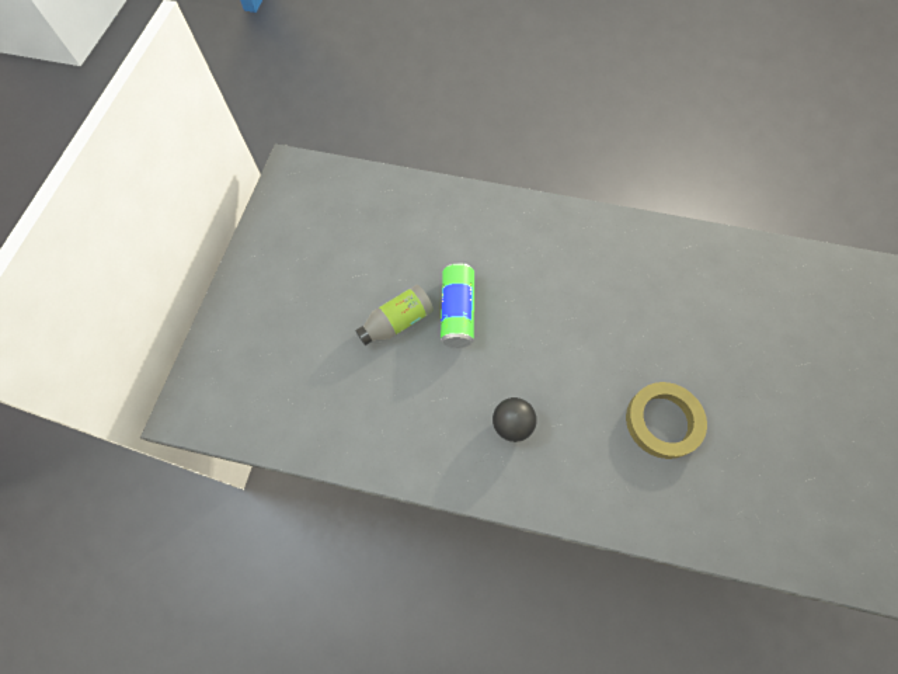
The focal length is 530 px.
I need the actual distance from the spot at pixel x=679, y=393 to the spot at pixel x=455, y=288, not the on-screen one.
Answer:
about 386 mm
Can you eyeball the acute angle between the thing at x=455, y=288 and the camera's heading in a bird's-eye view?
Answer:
about 2 degrees
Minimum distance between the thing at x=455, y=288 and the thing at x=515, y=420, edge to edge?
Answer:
about 109 mm
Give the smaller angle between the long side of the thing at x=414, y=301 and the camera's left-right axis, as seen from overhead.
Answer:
about 35 degrees
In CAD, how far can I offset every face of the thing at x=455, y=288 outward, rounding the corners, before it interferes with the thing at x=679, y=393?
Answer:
about 262 mm
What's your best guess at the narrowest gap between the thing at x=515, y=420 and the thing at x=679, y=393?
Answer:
about 145 mm
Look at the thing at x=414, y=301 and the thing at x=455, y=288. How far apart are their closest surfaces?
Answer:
about 13 mm
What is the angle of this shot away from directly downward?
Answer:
about 23 degrees
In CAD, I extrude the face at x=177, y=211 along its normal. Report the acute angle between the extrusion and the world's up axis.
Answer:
about 90 degrees
